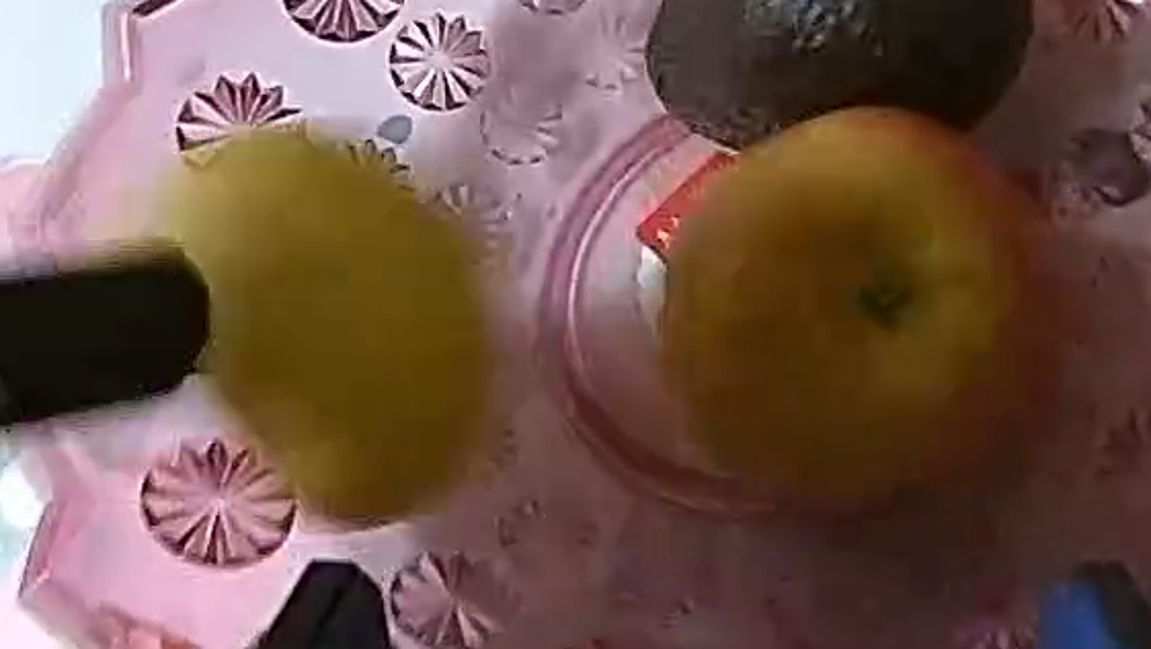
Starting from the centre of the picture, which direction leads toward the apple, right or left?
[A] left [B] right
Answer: [B] right
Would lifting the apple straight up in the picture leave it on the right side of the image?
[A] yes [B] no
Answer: [A] yes
